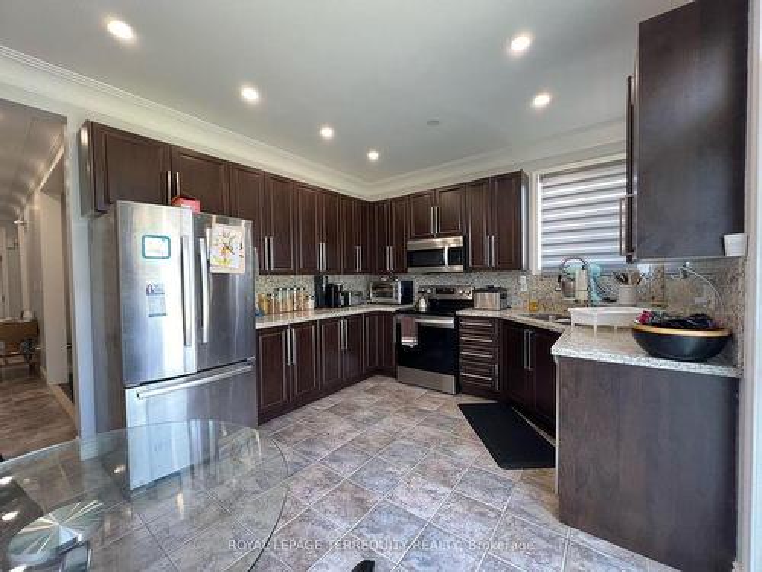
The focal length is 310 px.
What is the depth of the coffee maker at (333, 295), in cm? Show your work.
Endpoints: (333, 283), (333, 308)
Actual span ≈ 33.5 cm
Apparent span = 308 - 283 = 25 px
Distance = focal length * actual span / apparent span = 310 * 33.5 / 25 = 415.4 cm
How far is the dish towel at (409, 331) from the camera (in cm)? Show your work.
Endpoints: (408, 315), (408, 347)
Actual span ≈ 38.0 cm
Apparent span = 347 - 315 = 32 px
Distance = focal length * actual span / apparent span = 310 * 38.0 / 32 = 368.1 cm
